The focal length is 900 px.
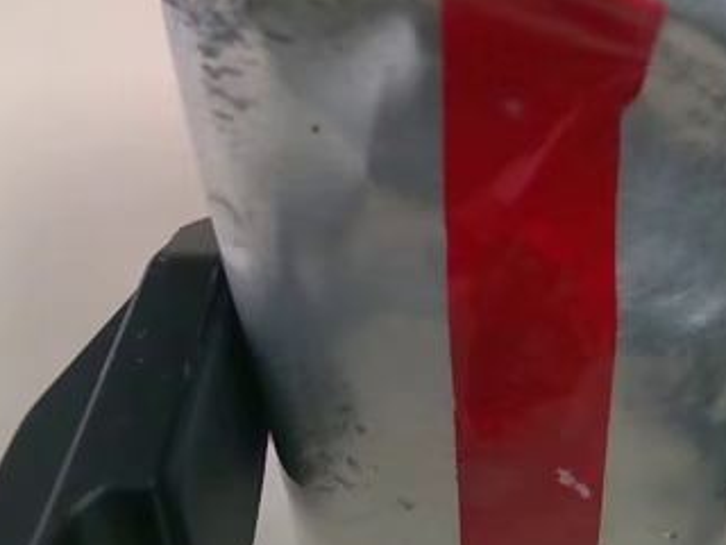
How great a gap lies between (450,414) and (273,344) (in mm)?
15

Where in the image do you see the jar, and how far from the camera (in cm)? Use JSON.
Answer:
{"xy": [532, 314], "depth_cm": 5.9}

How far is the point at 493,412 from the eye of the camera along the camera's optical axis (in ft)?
0.213

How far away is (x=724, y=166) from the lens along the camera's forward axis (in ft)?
0.178

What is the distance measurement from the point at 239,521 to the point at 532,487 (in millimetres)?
24

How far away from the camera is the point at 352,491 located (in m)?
0.076

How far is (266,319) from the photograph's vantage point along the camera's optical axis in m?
0.068

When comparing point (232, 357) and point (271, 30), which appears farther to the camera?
point (232, 357)

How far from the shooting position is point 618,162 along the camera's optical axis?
0.053m

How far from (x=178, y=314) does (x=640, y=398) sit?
36mm

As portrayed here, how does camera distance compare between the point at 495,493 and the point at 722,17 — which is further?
the point at 495,493

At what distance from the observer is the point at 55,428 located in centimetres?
6.4

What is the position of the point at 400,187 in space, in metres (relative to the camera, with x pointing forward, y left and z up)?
(0.056, -0.002, 0.005)

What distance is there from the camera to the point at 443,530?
76 millimetres

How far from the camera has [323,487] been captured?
3.11 inches

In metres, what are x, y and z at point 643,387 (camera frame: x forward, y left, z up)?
(0.064, -0.020, -0.008)
